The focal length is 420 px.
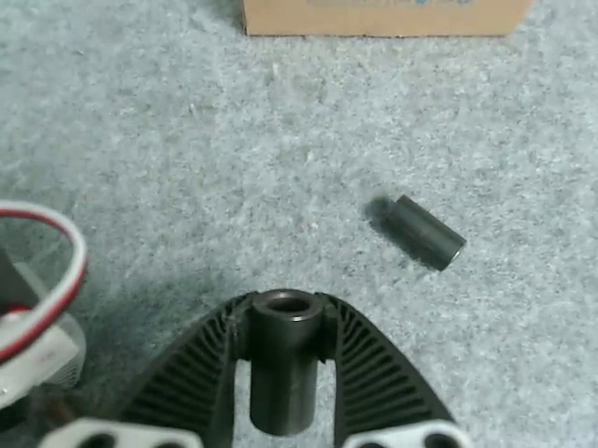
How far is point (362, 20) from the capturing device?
0.225 m

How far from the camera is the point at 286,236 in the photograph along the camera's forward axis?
0.611 feet

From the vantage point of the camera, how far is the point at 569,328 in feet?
0.585

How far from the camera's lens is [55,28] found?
0.226 m

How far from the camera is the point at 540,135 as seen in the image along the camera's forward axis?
21.7 centimetres

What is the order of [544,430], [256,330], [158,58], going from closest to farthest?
1. [256,330]
2. [544,430]
3. [158,58]

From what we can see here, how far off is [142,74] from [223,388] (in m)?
0.183

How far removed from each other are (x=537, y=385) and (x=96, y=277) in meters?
0.183

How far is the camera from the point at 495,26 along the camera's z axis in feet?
0.768

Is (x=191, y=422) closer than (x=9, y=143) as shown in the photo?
Yes

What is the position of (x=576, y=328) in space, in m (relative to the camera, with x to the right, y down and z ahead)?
(0.112, 0.044, 0.178)

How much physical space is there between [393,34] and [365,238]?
0.123 meters

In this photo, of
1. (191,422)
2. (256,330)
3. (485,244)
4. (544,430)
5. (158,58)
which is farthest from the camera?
(158,58)

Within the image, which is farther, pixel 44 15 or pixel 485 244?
pixel 44 15

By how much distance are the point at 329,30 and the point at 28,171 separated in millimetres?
165

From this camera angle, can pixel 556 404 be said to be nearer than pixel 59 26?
Yes

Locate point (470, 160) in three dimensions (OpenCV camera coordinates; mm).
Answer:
(79, -32, 208)

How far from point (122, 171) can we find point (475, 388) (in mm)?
177

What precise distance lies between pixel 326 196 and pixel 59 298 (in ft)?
0.374

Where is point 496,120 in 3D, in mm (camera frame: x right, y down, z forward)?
(96, -54, 218)

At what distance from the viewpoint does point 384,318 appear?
0.175 meters

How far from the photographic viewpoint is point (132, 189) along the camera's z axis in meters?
0.191

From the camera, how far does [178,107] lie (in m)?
0.210
